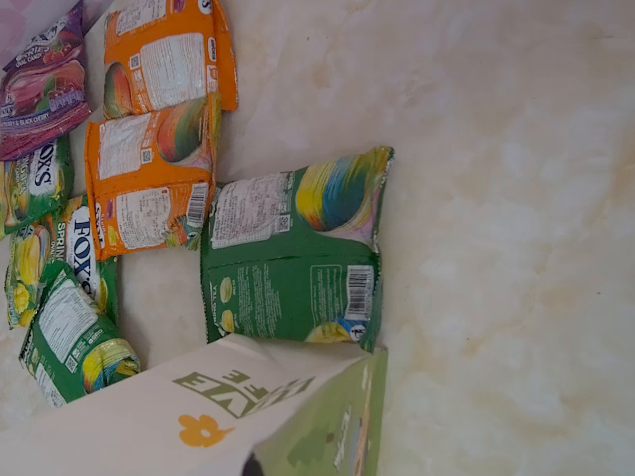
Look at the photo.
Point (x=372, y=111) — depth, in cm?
32.9 cm
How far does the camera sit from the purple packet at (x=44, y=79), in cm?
40.0 cm
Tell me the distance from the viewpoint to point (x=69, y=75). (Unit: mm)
401 mm
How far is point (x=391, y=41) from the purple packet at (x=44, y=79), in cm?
35.7 cm
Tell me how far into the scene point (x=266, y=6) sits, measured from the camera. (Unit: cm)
37.0 cm
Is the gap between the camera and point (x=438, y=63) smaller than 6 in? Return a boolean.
False
